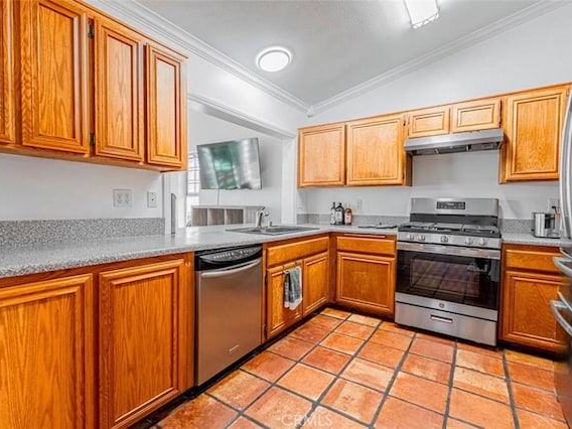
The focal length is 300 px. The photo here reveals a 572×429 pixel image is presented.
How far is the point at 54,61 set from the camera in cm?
140

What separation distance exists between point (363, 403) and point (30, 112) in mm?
2226

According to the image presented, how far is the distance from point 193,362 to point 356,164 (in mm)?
2522

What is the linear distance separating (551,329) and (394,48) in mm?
2633

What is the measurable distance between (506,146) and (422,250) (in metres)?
1.14

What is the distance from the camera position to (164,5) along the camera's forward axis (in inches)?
76.6

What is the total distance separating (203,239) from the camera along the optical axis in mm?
2001

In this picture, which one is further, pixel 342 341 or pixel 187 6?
pixel 342 341

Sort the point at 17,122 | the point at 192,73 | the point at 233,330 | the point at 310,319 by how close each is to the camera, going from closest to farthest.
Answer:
the point at 17,122
the point at 233,330
the point at 192,73
the point at 310,319

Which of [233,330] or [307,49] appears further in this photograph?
[307,49]

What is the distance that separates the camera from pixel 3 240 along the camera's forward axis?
1494 millimetres

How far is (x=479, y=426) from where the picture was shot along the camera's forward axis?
61.5 inches

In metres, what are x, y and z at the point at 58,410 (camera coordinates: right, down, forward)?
(-0.90, 0.78, 1.18)

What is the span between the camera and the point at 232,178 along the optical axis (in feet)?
13.4

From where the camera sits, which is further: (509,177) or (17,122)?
(509,177)

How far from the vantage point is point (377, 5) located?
2265mm

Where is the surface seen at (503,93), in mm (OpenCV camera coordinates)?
(1929, -1079, 2734)

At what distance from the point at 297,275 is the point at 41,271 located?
1779 mm

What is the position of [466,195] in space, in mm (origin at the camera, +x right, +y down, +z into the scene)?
(1807, -186, 3067)

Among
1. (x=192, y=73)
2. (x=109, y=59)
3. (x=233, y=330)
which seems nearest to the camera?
(x=109, y=59)

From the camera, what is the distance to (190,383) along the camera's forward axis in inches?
67.4

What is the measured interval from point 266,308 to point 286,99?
91.9 inches

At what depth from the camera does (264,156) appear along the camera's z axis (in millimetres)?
3954
